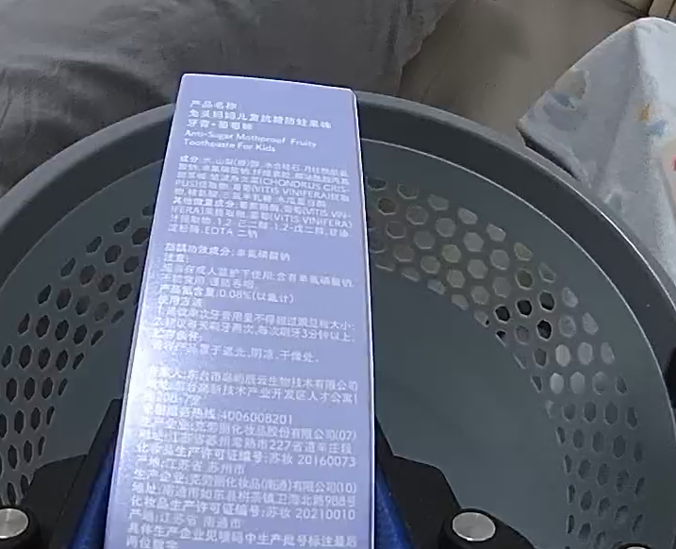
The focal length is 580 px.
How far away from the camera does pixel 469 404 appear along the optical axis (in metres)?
0.290

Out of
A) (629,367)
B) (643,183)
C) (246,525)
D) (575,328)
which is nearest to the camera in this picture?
(246,525)

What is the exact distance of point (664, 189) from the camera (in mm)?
277

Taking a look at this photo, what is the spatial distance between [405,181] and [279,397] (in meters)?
0.172

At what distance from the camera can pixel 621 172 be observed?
1.131 ft

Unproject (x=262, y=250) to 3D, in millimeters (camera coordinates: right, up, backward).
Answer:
(-14, 5, -111)

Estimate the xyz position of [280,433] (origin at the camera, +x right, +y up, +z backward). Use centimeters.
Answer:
(-0.9, -2.6, -9.3)

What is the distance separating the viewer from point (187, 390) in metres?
0.094

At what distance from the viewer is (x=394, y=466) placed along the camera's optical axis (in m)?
0.096

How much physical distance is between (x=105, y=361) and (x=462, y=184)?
0.582ft

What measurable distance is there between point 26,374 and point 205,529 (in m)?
0.141

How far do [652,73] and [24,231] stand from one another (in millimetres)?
412

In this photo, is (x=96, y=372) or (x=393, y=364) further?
(x=393, y=364)

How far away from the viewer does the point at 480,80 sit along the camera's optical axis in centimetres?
116.4

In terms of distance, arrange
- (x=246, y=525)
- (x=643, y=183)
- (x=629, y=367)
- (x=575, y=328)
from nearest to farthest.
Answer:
(x=246, y=525), (x=629, y=367), (x=575, y=328), (x=643, y=183)

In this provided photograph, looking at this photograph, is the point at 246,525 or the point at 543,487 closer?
the point at 246,525

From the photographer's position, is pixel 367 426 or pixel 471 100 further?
pixel 471 100

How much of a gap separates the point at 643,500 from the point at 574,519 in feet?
0.151

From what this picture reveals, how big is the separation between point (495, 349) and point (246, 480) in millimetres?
208

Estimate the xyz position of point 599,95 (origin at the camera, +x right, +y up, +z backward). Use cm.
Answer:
(24.9, 16.2, -48.5)

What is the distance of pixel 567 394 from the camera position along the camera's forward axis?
23.8cm

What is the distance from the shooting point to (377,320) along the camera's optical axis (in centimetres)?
30.6

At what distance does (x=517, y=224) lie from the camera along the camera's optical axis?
0.238 meters
